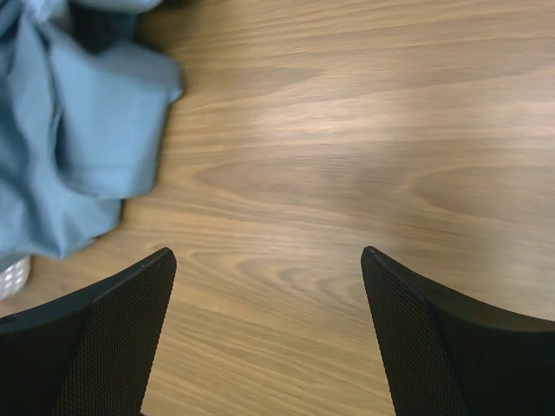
- Estimate, in the real 3D scene, the distance from point x=152, y=279 to point x=154, y=67.
Options: 402 mm | 188 mm
- 188 mm
- For this image, determine the depth of point x=154, y=67.
Options: 491 mm | 128 mm | 251 mm
- 251 mm
- Depth order question: does point x=152, y=279 come after point x=120, y=200 going away from the camera?
Options: Yes | No
- No
- In this picture, how far from the camera is point x=11, y=285?
Options: 383 mm | 182 mm
- 383 mm
- What distance separates point x=29, y=362 from the camera?
Options: 65 mm | 15 mm | 31 mm | 134 mm
- 65 mm
- Could you estimate how far point x=103, y=229 is from the camera?
Options: 210 mm | 300 mm
- 300 mm
- Report the point-to-point distance between point x=120, y=200 and point x=103, y=229.
Options: 10 mm | 29 mm | 17 mm
- 29 mm
- Looking at this photo, what's the depth of point x=316, y=221?
Options: 362 mm | 222 mm
- 222 mm
